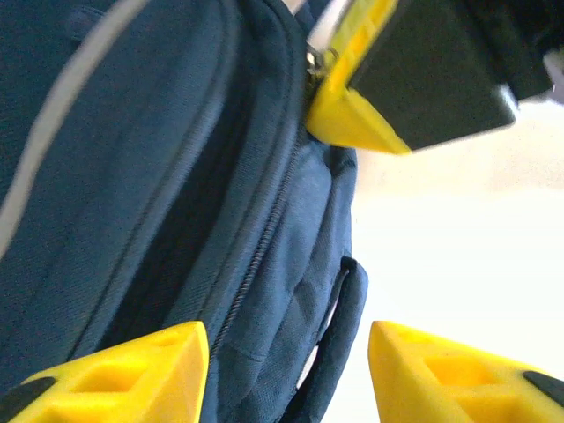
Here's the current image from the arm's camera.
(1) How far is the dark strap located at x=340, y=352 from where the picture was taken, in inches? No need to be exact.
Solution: about 7 inches
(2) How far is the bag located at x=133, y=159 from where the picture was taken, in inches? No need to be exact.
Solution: about 4 inches
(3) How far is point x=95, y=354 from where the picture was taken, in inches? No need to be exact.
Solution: about 3 inches
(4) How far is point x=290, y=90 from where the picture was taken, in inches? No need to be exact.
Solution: about 5 inches
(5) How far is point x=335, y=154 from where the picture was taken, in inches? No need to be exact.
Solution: about 6 inches
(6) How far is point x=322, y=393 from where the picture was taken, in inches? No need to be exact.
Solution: about 7 inches
